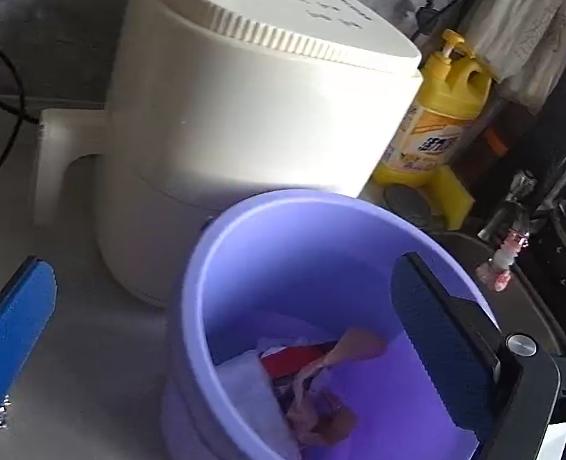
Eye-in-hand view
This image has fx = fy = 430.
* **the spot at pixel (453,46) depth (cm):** 48.1
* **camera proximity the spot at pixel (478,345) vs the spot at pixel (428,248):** spot at pixel (478,345)
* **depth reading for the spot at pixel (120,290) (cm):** 34.3
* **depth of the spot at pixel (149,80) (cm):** 22.6
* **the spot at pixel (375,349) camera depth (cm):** 30.0
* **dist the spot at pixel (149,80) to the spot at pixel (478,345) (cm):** 21.7
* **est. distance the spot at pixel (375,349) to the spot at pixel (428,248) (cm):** 8.2
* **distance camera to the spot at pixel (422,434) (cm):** 23.9
